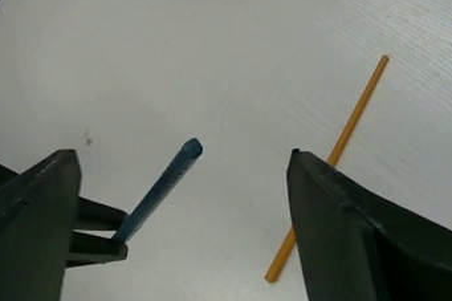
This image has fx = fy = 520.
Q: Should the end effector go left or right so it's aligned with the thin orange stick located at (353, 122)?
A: right
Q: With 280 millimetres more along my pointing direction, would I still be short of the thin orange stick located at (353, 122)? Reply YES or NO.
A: NO.
